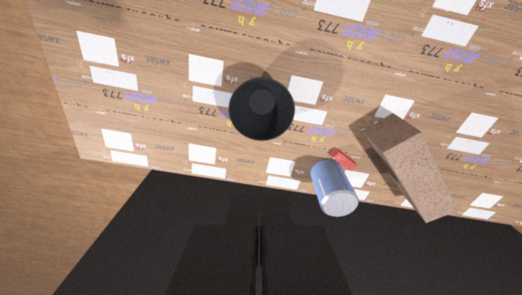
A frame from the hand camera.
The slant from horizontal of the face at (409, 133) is 90°.
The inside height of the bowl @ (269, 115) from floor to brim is 5.2 cm.
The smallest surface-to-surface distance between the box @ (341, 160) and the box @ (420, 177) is 4.9 cm.
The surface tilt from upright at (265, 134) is 18°.
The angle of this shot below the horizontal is 59°.
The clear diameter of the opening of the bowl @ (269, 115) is 11.2 cm.
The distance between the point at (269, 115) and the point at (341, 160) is 19.2 cm.
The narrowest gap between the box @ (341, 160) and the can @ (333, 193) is 0.5 cm.
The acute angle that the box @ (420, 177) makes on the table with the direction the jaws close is 50°.
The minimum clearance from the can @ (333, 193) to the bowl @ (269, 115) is 13.8 cm.
